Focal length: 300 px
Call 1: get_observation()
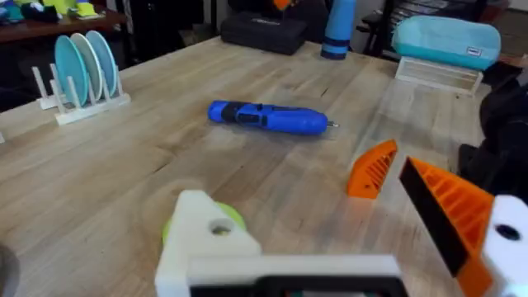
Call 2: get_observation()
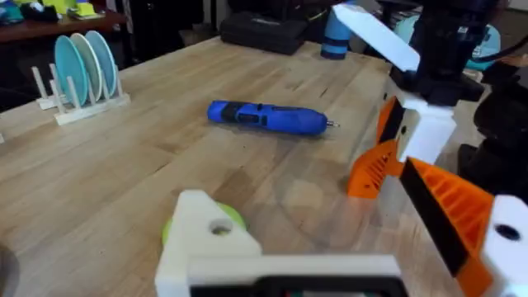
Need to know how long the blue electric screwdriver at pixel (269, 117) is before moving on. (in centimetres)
23.4
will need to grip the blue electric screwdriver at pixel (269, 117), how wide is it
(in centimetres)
4.3
